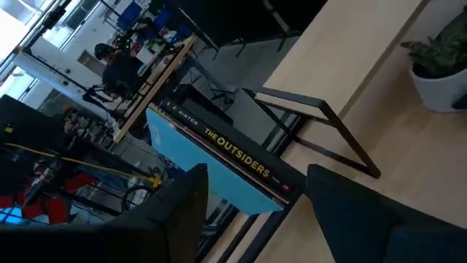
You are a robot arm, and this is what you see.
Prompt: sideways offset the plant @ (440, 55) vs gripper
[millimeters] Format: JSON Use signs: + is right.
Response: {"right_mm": 265}

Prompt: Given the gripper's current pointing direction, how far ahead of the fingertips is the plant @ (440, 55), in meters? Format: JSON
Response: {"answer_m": 0.235}

